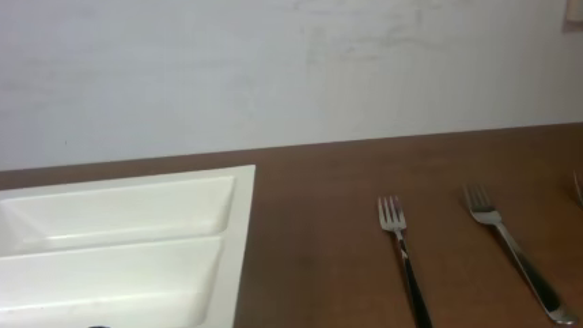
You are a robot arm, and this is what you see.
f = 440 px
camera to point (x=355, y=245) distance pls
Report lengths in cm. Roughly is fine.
approx. 41 cm
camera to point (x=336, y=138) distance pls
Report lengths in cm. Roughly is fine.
approx. 64 cm
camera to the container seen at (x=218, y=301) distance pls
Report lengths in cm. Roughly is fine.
approx. 28 cm
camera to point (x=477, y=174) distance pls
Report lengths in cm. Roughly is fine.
approx. 50 cm
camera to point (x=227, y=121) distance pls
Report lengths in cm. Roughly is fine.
approx. 64 cm
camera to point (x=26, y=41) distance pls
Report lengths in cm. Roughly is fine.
approx. 60 cm
